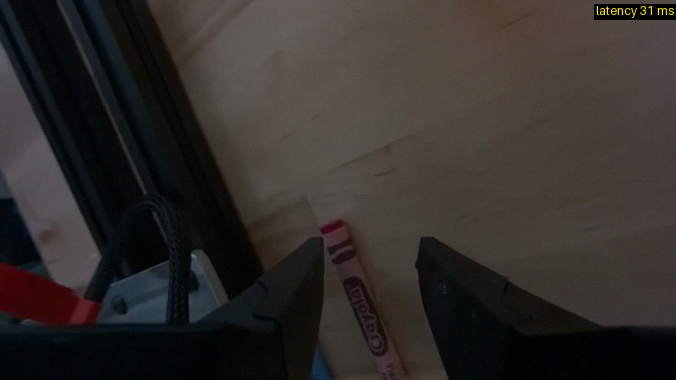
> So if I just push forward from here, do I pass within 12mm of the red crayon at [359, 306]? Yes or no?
No
